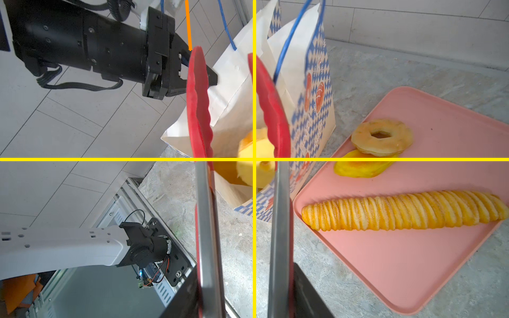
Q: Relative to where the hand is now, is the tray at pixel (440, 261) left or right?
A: Right.
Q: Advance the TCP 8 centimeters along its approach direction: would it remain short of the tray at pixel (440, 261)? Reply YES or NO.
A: YES
